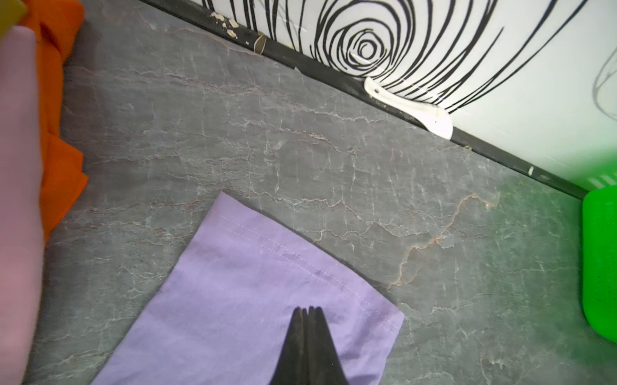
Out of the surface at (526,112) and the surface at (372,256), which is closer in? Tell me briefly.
the surface at (372,256)
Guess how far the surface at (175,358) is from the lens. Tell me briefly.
Depth: 14.5 cm.
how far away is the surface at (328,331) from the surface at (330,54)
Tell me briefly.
It comes to 24.8 cm.
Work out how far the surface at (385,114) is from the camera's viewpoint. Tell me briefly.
It's roughly 23.7 cm from the lens.
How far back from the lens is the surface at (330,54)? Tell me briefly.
The depth is 23.6 cm.
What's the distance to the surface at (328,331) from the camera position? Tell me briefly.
Maybe 7.8 cm.
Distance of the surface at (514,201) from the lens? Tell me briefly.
Looks like 28.8 cm.
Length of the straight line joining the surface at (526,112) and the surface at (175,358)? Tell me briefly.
42.5 cm or so.
